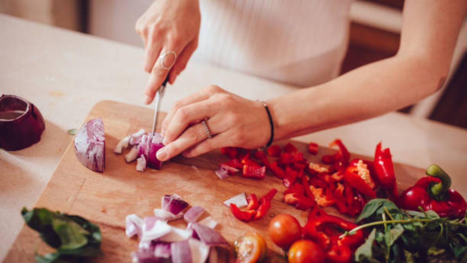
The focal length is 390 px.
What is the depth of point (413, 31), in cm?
55.3
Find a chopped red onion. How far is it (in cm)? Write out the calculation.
Position in the image: (91, 145)
Edge pixels: (90, 119), (93, 170)
Size in pixels = √((93 - 90)² + (170 - 119)²) = 51 px
Actual size ≈ 6.4 cm
Depth = focal length · actual size / size in pixels = 390 · 6.4 / 51 = 48.9 cm
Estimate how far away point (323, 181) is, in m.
0.560
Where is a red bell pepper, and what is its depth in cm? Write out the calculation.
Position in the image: (385, 171)
Edge pixels: (378, 143), (393, 199)
Size in pixels = √((393 - 378)² + (199 - 143)²) = 58 px
Actual size ≈ 8.2 cm
Depth = focal length · actual size / size in pixels = 390 · 8.2 / 58 = 55.1 cm
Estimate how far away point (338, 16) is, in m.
0.681
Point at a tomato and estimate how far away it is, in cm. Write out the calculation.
Position in the image: (284, 230)
Edge pixels: (278, 214), (290, 246)
Size in pixels = √((290 - 278)² + (246 - 214)²) = 34 px
Actual size ≈ 4.0 cm
Depth = focal length · actual size / size in pixels = 390 · 4.0 / 34 = 45.9 cm
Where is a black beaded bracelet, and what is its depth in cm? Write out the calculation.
Position in the image: (270, 123)
Edge pixels: (265, 101), (271, 143)
Size in pixels = √((271 - 265)² + (143 - 101)²) = 42 px
Actual size ≈ 6.0 cm
Depth = focal length · actual size / size in pixels = 390 · 6.0 / 42 = 55.7 cm
